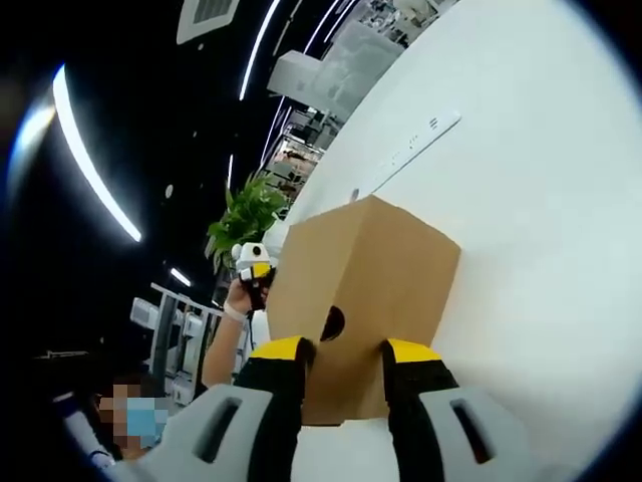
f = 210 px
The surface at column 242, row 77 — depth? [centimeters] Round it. 295
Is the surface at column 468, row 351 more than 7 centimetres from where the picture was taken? yes
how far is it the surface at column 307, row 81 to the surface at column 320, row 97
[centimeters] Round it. 52
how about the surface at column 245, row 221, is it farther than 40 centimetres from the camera yes
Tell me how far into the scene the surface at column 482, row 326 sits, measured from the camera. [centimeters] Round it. 12
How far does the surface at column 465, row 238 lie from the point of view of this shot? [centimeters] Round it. 16
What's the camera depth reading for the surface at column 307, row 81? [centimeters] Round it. 361
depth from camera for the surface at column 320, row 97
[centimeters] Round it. 384
